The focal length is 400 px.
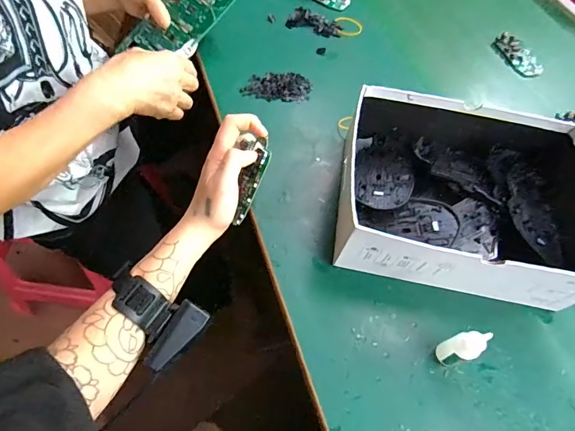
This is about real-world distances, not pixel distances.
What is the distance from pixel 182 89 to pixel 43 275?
1045 mm

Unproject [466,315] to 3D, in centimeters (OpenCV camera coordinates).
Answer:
(17.9, 10.0, 41.7)

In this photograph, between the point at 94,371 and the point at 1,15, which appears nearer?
the point at 94,371

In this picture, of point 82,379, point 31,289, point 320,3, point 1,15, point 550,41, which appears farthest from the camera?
point 31,289

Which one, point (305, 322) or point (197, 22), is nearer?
point (305, 322)

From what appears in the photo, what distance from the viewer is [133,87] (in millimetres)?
438

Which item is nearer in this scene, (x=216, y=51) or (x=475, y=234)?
(x=475, y=234)

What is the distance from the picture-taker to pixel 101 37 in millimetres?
905

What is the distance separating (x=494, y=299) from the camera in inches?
16.68

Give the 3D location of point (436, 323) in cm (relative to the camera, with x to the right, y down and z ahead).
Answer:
(14.8, 10.7, 41.2)

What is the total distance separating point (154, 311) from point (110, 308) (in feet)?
0.131

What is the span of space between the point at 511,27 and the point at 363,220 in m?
0.571

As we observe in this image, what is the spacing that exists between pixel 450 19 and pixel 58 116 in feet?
2.236

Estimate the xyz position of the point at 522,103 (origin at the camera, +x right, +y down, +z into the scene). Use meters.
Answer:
(0.347, -0.167, 0.606)

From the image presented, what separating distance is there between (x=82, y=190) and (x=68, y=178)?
0.118ft

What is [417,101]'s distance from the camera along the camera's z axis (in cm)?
45.3

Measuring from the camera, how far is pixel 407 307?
0.418 meters

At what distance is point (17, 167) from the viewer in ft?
1.306

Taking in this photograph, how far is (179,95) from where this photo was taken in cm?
48.5

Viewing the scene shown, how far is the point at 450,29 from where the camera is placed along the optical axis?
0.710 m

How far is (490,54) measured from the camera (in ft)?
2.234

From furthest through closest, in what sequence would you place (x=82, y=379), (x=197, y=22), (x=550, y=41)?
(x=550, y=41) > (x=197, y=22) > (x=82, y=379)

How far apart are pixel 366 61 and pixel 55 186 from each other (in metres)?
0.500
